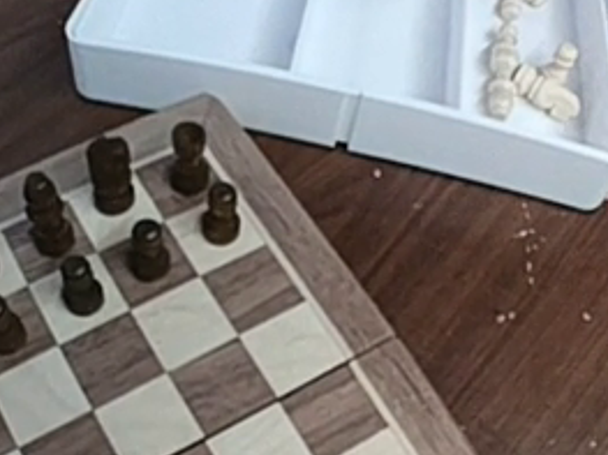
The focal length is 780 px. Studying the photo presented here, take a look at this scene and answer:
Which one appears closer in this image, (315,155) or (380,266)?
(380,266)

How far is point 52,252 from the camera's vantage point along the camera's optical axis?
11.71 inches

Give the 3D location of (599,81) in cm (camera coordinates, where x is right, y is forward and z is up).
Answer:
(15.7, 39.2, 8.0)

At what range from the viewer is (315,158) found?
373 millimetres

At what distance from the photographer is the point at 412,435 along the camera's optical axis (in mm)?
278

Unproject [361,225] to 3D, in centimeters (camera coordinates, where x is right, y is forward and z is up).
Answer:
(2.6, 35.5, 0.1)

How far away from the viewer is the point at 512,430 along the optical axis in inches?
12.22

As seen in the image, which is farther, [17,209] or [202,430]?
[17,209]

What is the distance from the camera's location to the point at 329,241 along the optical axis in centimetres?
34.9

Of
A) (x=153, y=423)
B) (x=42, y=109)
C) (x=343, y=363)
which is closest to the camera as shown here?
(x=153, y=423)

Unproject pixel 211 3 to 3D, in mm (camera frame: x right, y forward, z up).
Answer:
(-49, 419, 125)

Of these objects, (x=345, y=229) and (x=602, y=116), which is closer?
(x=345, y=229)

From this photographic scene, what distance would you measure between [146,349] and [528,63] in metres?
0.272

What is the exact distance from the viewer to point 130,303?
0.959 ft

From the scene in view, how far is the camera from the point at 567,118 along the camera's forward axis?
0.398 metres

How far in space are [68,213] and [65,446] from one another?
0.100m

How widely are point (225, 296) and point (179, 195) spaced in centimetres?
5.1

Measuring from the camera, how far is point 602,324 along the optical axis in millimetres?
344

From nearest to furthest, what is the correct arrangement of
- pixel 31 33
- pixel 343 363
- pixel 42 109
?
pixel 343 363
pixel 42 109
pixel 31 33

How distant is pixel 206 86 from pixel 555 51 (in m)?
0.210

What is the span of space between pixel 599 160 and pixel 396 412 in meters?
0.157

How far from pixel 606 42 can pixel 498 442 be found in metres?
0.224

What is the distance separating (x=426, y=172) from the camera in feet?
1.240
